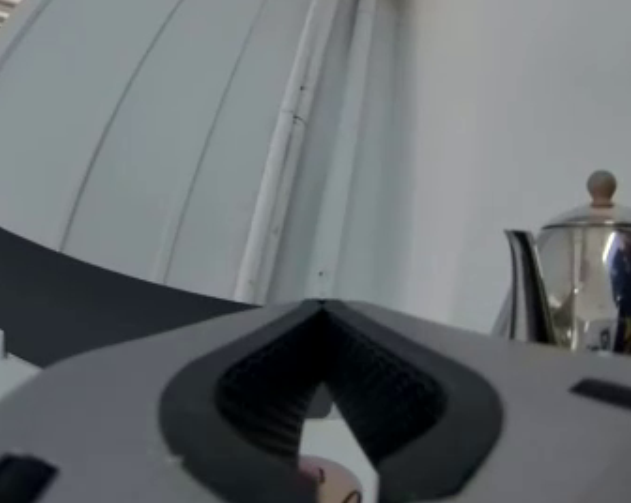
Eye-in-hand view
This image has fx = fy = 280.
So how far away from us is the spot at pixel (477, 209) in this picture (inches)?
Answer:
Roughly 27.8 inches.
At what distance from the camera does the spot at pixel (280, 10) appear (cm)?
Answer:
Approximately 85.9 centimeters.
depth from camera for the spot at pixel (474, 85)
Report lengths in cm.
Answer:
Maybe 71.7 centimeters.
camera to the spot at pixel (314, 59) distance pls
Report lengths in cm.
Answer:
Roughly 85.5 centimeters.
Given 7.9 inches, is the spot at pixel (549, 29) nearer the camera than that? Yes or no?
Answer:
no
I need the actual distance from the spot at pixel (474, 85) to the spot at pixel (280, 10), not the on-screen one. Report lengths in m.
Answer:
0.823 meters or so.
